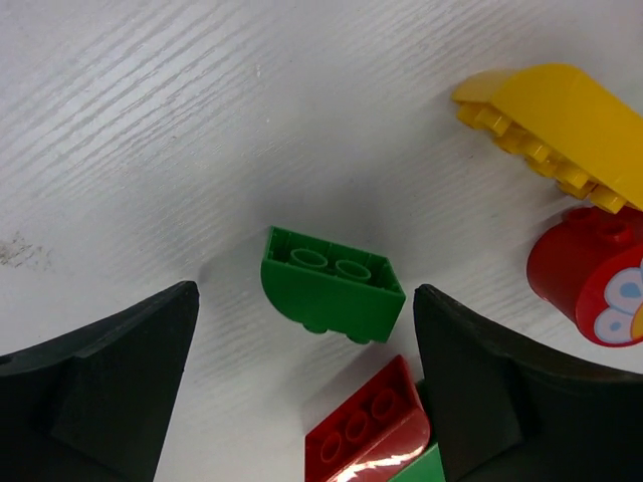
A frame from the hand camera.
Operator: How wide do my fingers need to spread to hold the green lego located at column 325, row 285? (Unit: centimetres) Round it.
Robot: roughly 5 centimetres
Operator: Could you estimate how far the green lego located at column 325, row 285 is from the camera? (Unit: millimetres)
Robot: roughly 122 millimetres
